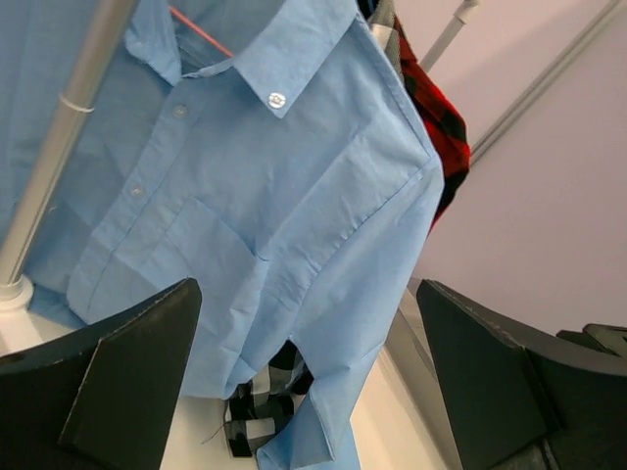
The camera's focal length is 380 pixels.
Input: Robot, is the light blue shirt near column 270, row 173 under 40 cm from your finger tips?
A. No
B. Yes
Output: B
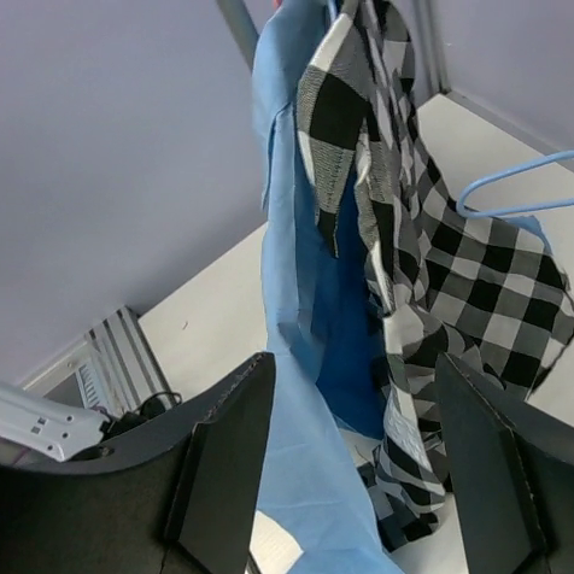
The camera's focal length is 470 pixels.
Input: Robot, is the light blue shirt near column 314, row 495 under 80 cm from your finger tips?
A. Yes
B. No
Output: A
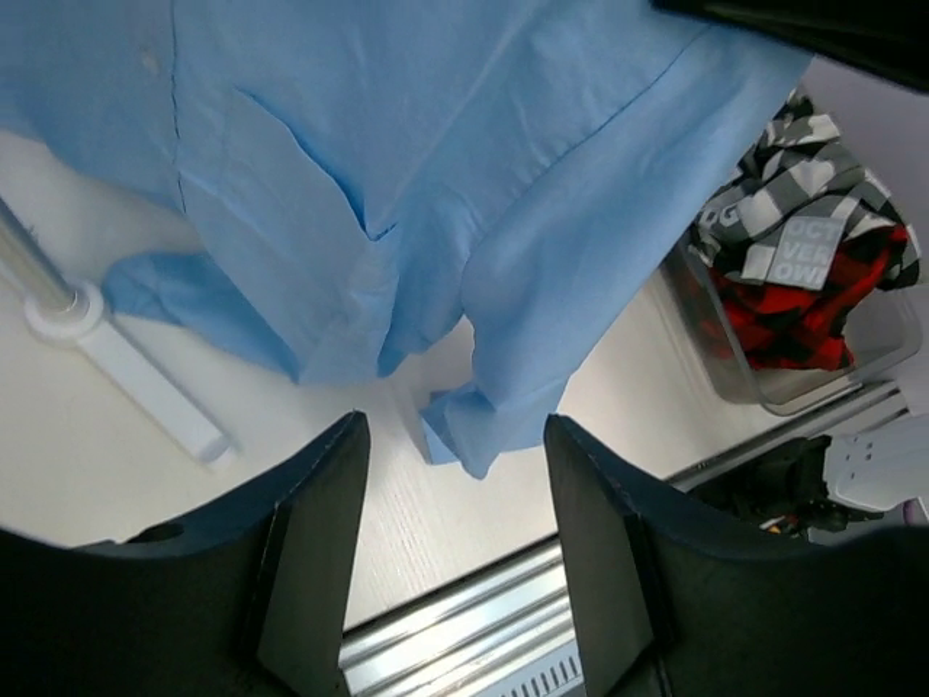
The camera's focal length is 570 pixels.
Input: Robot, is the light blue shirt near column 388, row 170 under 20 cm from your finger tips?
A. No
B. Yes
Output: B
